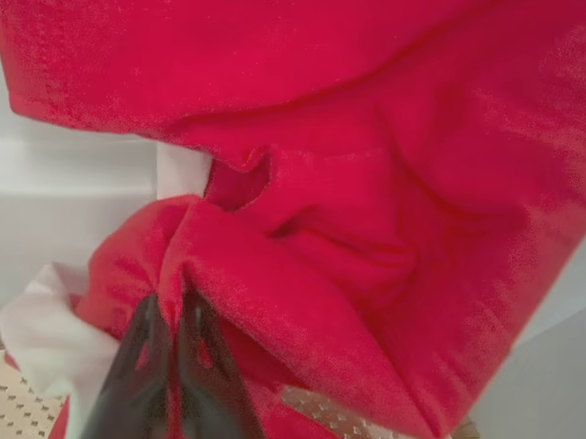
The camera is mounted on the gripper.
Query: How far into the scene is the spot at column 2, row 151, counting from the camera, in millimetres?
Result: 158 millimetres from the camera.
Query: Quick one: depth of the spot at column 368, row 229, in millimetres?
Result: Roughly 139 millimetres.
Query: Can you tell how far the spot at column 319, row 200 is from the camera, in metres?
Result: About 0.136 metres from the camera.
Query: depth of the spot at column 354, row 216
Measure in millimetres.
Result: Close to 138 millimetres.
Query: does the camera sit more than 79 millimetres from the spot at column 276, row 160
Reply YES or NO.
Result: YES
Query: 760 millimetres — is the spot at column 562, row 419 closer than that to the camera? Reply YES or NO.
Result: YES
